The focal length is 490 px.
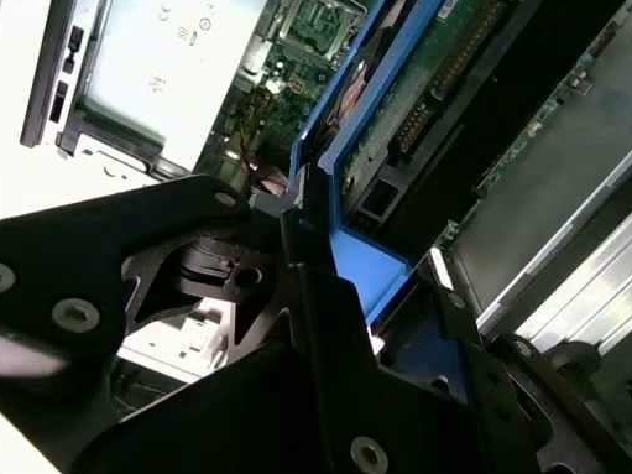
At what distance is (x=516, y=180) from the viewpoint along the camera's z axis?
0.441 m

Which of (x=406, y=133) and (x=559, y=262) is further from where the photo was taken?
(x=559, y=262)

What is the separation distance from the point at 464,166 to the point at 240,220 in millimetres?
60

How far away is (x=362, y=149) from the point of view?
15.0 cm

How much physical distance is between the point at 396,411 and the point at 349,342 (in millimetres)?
14

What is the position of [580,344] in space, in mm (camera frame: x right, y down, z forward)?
(322, 131, 585)

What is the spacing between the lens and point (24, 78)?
28.0cm

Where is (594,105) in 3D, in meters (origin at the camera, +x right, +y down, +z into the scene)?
(0.220, -0.104, 0.386)

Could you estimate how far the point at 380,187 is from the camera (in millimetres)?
134

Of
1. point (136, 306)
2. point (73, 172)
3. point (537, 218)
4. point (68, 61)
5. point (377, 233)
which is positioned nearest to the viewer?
point (136, 306)

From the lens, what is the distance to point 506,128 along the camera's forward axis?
122 mm

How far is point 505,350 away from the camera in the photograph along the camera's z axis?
121 mm

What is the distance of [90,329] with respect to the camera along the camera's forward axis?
67mm

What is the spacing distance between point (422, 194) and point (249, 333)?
0.060 meters

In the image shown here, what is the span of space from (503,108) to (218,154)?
32.1 cm

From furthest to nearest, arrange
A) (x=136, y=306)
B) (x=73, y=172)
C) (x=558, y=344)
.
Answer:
(x=558, y=344) > (x=73, y=172) > (x=136, y=306)

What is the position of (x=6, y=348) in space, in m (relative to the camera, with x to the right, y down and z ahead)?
(-0.040, 0.014, 0.062)

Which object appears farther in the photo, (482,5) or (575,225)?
(575,225)

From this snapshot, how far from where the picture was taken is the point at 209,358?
1.993 ft

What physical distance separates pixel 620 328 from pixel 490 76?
1.893ft

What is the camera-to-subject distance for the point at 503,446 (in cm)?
8.0
